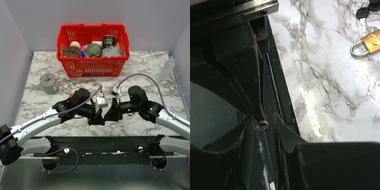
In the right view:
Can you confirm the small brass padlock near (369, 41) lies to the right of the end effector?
Yes.
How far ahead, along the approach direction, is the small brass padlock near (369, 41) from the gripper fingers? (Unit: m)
I'd say 0.174 m.
